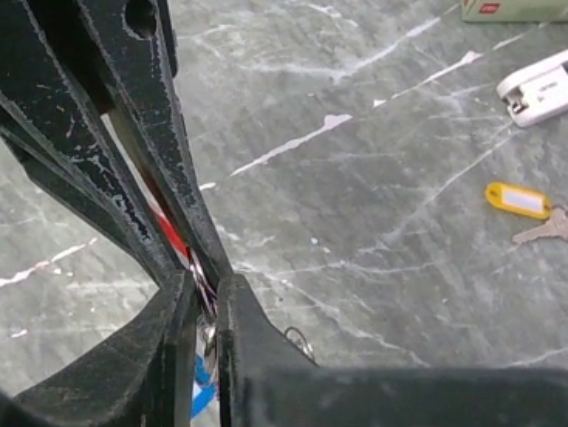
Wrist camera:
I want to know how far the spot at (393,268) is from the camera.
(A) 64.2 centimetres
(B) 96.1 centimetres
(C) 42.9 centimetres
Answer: C
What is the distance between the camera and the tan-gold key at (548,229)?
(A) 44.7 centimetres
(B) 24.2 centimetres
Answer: A
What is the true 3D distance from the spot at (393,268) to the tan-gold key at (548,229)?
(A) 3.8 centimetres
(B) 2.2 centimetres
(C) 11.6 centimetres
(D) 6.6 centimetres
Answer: C
